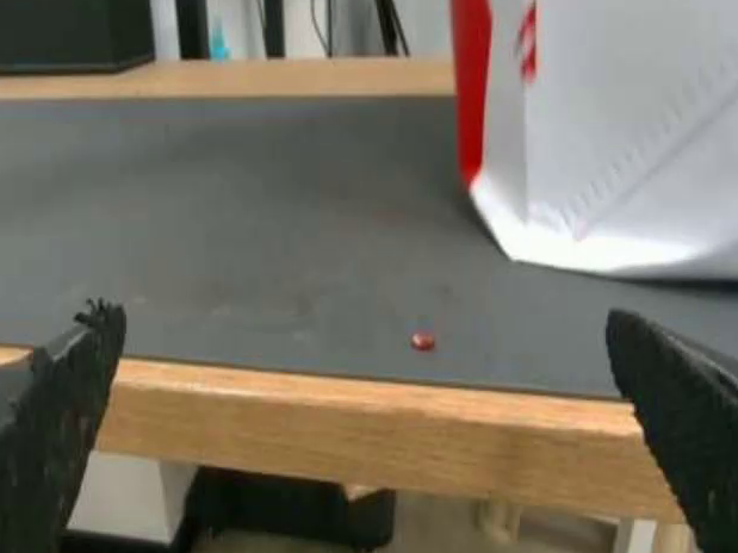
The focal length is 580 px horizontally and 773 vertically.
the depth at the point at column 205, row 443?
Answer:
~21.5 centimeters
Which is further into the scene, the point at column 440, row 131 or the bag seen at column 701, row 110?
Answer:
the point at column 440, row 131
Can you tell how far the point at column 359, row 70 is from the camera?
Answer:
~70.3 centimeters
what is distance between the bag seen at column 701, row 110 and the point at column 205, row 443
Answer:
~21.2 centimeters
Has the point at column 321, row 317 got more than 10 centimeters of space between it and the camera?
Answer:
yes
